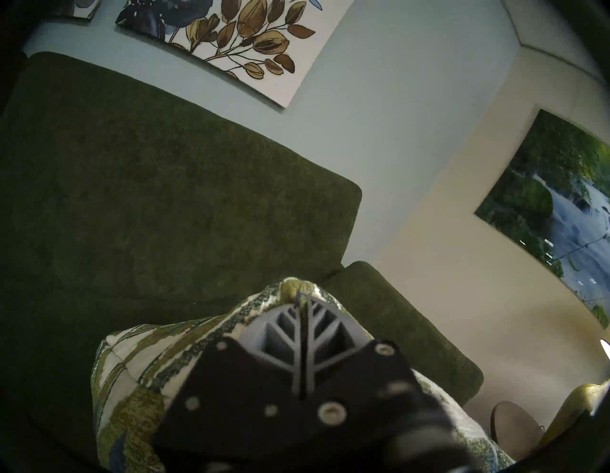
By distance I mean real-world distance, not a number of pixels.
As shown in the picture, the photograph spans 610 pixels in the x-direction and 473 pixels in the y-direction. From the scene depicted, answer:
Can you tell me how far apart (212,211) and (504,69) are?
194.8cm

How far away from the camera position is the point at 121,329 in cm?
38.9

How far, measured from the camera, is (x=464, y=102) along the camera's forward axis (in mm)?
1176

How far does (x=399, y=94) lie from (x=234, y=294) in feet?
3.591

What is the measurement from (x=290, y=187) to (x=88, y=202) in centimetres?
43.9

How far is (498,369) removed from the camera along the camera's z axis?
3.410ft

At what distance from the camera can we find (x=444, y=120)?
1.199m

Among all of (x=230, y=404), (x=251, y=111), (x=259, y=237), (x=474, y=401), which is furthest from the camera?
(x=474, y=401)

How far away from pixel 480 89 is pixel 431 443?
180.2 cm

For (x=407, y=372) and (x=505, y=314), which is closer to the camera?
(x=407, y=372)

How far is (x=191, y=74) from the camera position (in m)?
0.637

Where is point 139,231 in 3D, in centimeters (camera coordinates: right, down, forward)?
(-32.3, -1.2, 42.2)

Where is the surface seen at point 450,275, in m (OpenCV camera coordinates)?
(0.913, 0.236, 1.377)

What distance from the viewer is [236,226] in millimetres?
535

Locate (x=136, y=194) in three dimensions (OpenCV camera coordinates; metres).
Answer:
(-0.319, -0.082, 0.403)

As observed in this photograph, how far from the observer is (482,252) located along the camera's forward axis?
1.256m

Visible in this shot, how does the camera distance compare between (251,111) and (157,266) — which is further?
(251,111)

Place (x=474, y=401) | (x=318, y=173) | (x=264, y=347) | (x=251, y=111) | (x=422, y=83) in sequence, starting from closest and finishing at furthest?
(x=264, y=347) < (x=318, y=173) < (x=251, y=111) < (x=422, y=83) < (x=474, y=401)

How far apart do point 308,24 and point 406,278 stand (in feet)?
5.017

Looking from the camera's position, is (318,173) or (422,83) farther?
(422,83)

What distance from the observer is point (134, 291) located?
452mm

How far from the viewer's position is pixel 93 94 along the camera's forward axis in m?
0.319

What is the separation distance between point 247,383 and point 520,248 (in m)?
1.585
